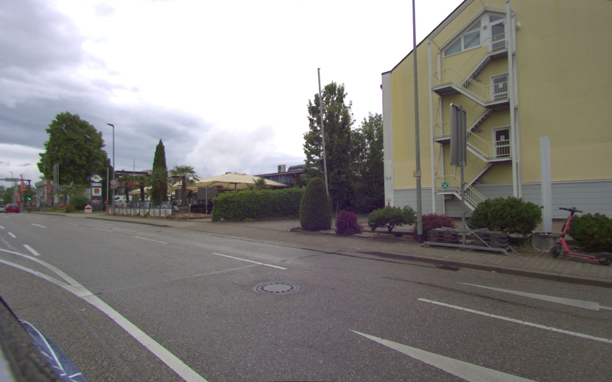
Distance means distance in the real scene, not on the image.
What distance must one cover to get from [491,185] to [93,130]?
7138 cm

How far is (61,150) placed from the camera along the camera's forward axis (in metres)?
58.5

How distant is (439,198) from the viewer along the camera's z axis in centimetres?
2161

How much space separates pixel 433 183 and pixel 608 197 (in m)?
8.32

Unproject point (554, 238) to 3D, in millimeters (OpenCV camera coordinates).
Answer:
(6530, 1226, 8214)

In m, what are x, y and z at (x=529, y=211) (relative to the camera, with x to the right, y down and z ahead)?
(5.93, 0.55, 8.28)

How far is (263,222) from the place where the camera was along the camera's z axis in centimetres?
2167

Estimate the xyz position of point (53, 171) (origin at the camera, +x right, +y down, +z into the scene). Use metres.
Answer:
(-45.35, -3.30, 58.26)

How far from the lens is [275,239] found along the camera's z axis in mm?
13048

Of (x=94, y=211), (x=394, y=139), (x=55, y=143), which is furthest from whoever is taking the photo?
(x=55, y=143)

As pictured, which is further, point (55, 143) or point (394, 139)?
point (55, 143)

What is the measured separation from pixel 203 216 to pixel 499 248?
66.0ft

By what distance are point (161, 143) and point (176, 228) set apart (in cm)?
1378

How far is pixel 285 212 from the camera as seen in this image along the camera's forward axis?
2320 centimetres

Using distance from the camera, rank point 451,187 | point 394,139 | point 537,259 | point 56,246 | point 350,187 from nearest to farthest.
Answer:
point 537,259, point 56,246, point 451,187, point 394,139, point 350,187

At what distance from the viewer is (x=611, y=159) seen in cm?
1614

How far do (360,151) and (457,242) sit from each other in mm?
22787

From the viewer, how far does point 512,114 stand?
1897 centimetres

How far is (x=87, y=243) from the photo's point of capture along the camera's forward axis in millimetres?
11798

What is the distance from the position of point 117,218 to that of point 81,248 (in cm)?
2137

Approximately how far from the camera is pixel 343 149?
26.5m

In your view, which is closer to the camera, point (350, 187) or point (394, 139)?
point (394, 139)

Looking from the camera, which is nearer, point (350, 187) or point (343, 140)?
point (343, 140)
